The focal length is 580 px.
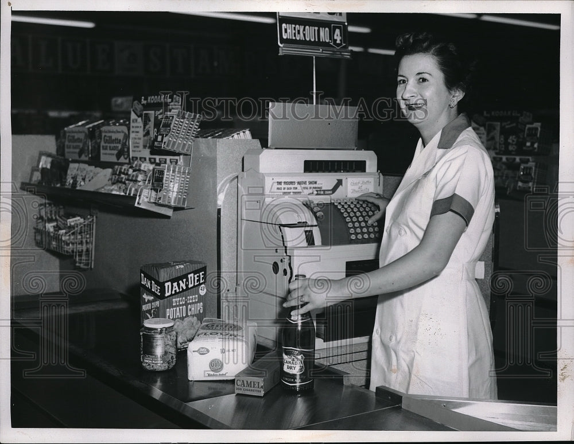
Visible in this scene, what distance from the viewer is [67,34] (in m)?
9.32

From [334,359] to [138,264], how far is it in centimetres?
130

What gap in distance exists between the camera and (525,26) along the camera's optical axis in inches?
242

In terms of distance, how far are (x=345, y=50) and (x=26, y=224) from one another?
2.29 meters

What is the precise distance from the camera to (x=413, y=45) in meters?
1.96

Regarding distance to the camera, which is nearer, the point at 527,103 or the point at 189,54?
the point at 527,103

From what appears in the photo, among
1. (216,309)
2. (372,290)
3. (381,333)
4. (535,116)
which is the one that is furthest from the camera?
(535,116)

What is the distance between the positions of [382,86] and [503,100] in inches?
179

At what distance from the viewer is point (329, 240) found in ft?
7.87

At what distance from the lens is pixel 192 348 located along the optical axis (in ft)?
6.11

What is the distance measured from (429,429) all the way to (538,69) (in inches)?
205

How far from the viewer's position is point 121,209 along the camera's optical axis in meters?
3.22

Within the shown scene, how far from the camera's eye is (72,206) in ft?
11.9

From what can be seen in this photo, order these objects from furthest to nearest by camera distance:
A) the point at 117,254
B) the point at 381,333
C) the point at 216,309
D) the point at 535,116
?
the point at 535,116, the point at 117,254, the point at 216,309, the point at 381,333

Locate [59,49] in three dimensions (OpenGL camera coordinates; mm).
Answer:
(-3840, 2918, -9750)

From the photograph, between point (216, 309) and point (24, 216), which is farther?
point (24, 216)

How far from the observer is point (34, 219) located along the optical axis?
3.66m

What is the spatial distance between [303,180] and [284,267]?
1.37ft

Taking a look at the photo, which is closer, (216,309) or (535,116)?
(216,309)

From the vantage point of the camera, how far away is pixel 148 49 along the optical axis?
10.2 m

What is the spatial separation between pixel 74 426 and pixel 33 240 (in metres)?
2.08

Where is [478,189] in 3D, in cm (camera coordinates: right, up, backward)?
(61, 10, -183)

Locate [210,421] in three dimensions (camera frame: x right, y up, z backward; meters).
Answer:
(-0.21, -0.55, -1.59)
